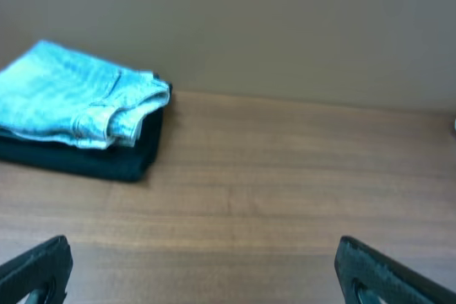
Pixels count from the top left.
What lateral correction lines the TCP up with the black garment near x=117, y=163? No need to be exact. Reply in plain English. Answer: The side offset from the fingertips to the black garment near x=117, y=163 works out to 12 cm to the left.
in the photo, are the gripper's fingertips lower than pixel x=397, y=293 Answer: No.
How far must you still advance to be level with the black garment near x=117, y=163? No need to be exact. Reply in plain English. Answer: To be level with the black garment near x=117, y=163, the gripper must still advance 26 cm.
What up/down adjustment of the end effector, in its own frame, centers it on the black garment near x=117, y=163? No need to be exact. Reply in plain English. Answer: The gripper's vertical error to the black garment near x=117, y=163, expressed in its own frame, is 11 cm down.
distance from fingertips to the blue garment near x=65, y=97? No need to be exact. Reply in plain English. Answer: Straight-line range from the fingertips to the blue garment near x=65, y=97: 41 cm.
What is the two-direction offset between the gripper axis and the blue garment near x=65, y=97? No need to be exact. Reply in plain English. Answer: The in-plane displacement from the gripper axis to the blue garment near x=65, y=97 amounts to 22 cm to the left and 4 cm down.
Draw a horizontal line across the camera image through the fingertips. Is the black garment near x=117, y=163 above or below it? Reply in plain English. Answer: In the camera image, the black garment near x=117, y=163 is above the fingertips.
